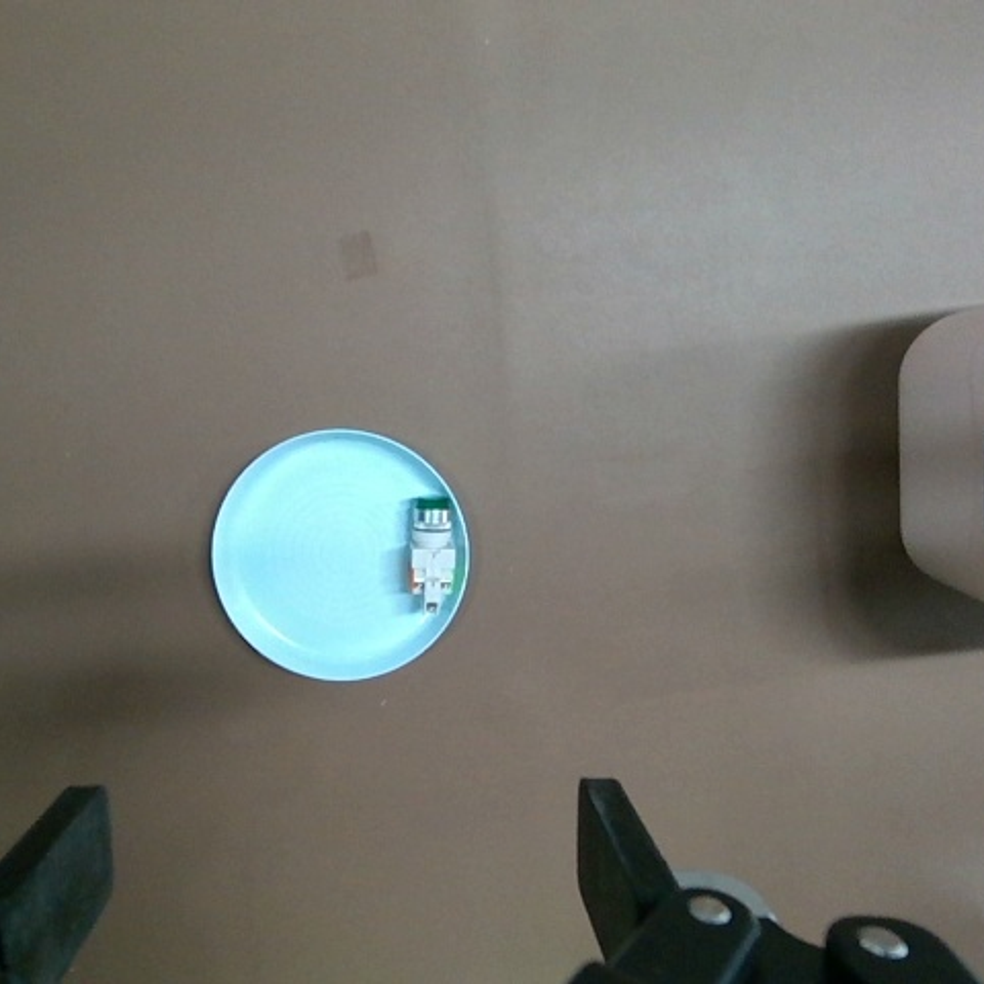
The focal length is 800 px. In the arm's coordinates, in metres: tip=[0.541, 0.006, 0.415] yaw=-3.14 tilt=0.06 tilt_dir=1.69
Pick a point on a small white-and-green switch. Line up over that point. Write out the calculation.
Small white-and-green switch: pixel (431, 558)
Where the gripper would land: (380, 498)
Gap right in the picture ≈ 0.035 m
Gap up in the picture ≈ -0.038 m
Picture right, in the arm's axes = (cos(yaw), sin(yaw)) = (cos(-3.14), sin(-3.14)) = (-1.000, -0.002)
Picture up, in the arm's axes = (-sin(yaw), cos(yaw)) = (0.002, -1.000)
Move = gap right * picture right + gap up * picture up = 0.035 * (-1.000, -0.002) + (-0.038) * (0.002, -1.000) = (-0.035, 0.038) m
Goal = tip + move = (0.541, 0.006) + (-0.035, 0.038) = (0.506, 0.044) m
Distance to move = sqrt((-0.035)^2 + 0.038^2) = 0.052 m
Lined up before moving (within 0.02 m)? 0.052 >= 0.02, so no
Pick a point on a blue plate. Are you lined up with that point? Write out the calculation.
Blue plate: pixel (310, 554)
Where the gripper would land: (380, 498)
Gap right in the picture ≈ -0.052 m
Gap up in the picture ≈ -0.040 m
Picture right, in the arm's axes = (cos(yaw), sin(yaw)) = (cos(-3.14), sin(-3.14)) = (-1.000, -0.002)
Picture up, in the arm's axes = (-sin(yaw), cos(yaw)) = (0.002, -1.000)
Move = gap right * picture right + gap up * picture up = -0.052 * (-1.000, -0.002) + (-0.040) * (0.002, -1.000) = (0.052, 0.040) m
Goal = tip + move = (0.541, 0.006) + (0.052, 0.040) = (0.593, 0.046) m
Distance to move = sqrt(0.052^2 + 0.040^2) = 0.066 m
Lined up (within 0.02 m)? 0.066 >= 0.02, so no
